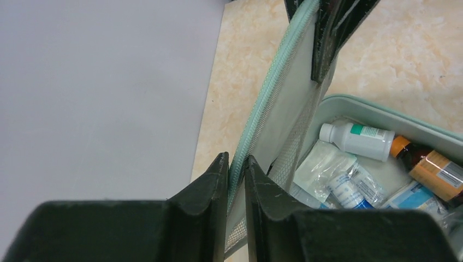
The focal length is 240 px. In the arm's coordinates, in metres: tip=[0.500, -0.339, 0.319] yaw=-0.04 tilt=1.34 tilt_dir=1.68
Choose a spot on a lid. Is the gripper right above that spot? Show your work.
Lid: pixel (401, 142)
Where the gripper would land: (333, 206)
Offset right in the image: about 0.109 m
Offset up in the image: about 0.073 m
Image right, in the arm's axes = (cos(yaw), sin(yaw)) = (cos(-0.04), sin(-0.04)) = (0.999, -0.040)
Image up, in the arm's axes = (-sin(yaw), cos(yaw)) = (0.040, 0.999)
Move = offset right * image right + offset up * image up = 0.109 * (0.999, -0.040) + 0.073 * (0.040, 0.999) = (0.112, 0.069) m
New position = tip + move = (0.500, -0.339) + (0.112, 0.069) = (0.612, -0.270) m
Length of the move = sqrt(0.112^2 + 0.069^2) = 0.132 m
Lined up (within 0.02 m)? 0.132 >= 0.02, so no
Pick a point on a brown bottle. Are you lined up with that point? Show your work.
Brown bottle: pixel (433, 170)
Where the gripper would land: (333, 206)
Offset right in the image: about 0.132 m
Offset up in the image: about 0.030 m
Image right, in the arm's axes = (cos(yaw), sin(yaw)) = (cos(-0.04), sin(-0.04)) = (0.999, -0.040)
Image up, in the arm's axes = (-sin(yaw), cos(yaw)) = (0.040, 0.999)
Move = offset right * image right + offset up * image up = 0.132 * (0.999, -0.040) + 0.030 * (0.040, 0.999) = (0.133, 0.025) m
New position = tip + move = (0.500, -0.339) + (0.133, 0.025) = (0.633, -0.314) m
Length of the move = sqrt(0.133^2 + 0.025^2) = 0.135 m
Lined up (within 0.02 m)? 0.135 >= 0.02, so no
